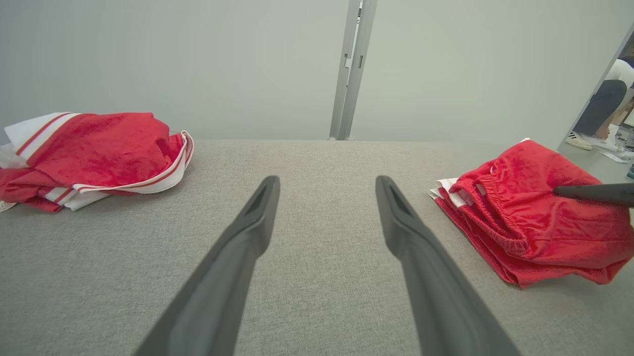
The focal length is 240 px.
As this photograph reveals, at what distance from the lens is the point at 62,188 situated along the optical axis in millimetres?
243

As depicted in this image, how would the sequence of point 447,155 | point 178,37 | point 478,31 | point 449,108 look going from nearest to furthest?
point 447,155 < point 178,37 < point 478,31 < point 449,108

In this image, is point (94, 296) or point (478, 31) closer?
point (94, 296)

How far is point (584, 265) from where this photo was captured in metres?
0.224

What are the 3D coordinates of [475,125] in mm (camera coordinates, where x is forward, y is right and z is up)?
(902, 603, 172)

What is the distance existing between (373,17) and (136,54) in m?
0.617

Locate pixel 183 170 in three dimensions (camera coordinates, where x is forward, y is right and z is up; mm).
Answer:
(296, -164, 0)

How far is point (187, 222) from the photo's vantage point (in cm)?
25.4

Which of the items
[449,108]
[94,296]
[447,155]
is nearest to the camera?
[94,296]

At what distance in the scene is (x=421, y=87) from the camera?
0.791 metres

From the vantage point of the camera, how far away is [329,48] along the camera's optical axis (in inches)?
26.45

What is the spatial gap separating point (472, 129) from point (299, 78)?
2.243 feet

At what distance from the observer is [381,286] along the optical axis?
221mm

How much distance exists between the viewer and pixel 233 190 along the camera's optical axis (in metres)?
0.307

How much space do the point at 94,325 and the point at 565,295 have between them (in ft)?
1.407

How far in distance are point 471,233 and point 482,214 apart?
0.027 meters

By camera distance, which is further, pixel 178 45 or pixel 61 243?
pixel 178 45

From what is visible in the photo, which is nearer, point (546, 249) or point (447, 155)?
point (546, 249)

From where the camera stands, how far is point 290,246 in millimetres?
244

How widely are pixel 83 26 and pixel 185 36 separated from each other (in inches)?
8.71

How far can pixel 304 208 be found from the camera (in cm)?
29.2

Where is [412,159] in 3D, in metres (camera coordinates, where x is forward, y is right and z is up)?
(0.447, 0.179, 0.022)

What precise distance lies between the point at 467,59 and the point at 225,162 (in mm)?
823
